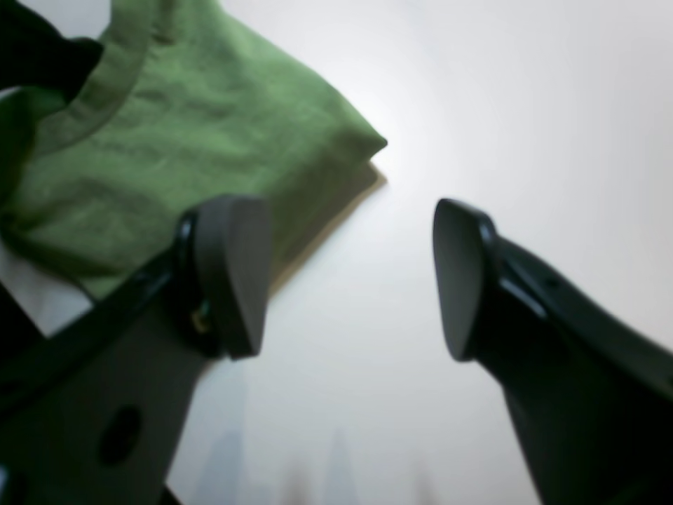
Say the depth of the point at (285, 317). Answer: 22.0 cm
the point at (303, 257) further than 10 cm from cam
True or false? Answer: True
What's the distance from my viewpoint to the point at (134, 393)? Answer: 6.8 cm
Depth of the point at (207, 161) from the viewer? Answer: 24.3 cm
